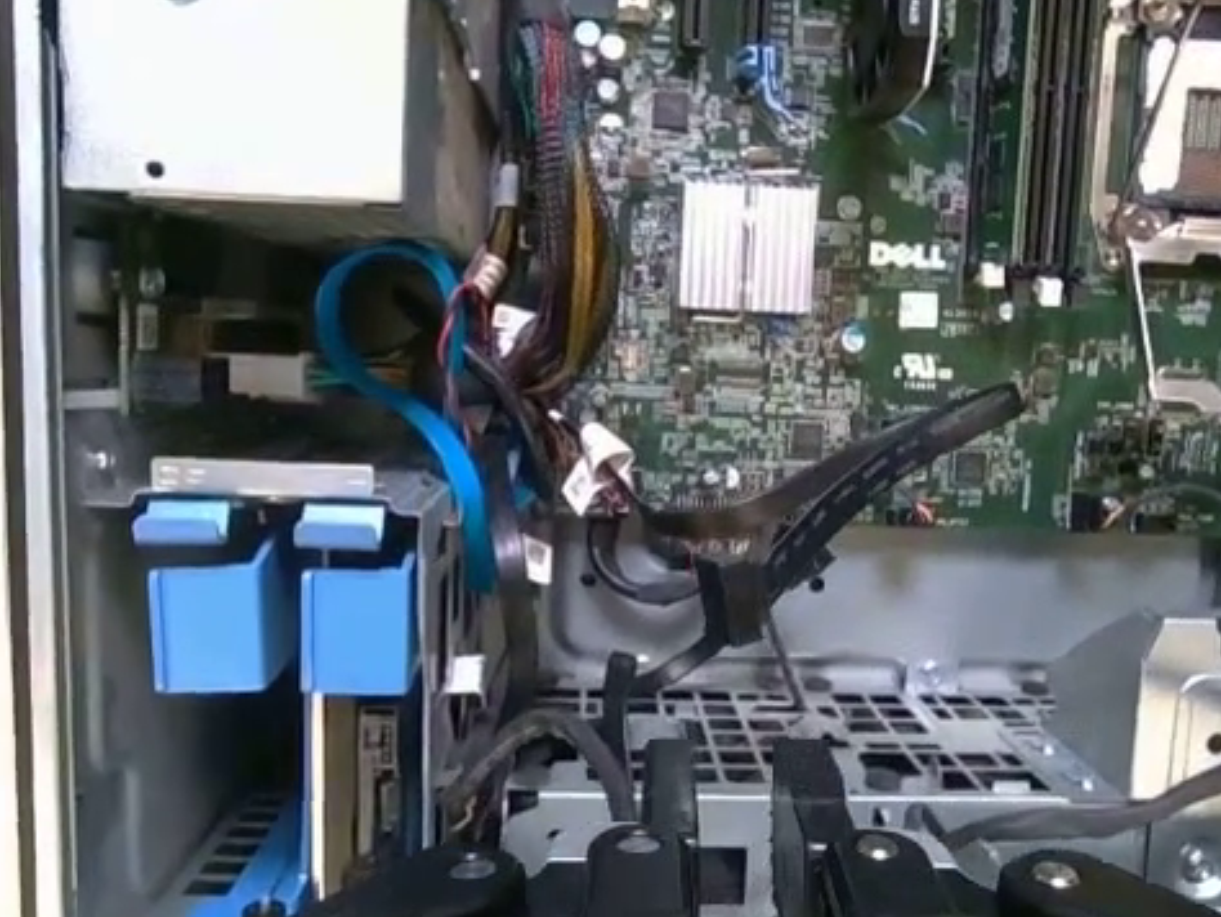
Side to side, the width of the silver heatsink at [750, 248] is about 4.4 centimetres.
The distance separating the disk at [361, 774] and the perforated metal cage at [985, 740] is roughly 20.1 centimetres.
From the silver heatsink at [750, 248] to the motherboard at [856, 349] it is 4.8 centimetres.
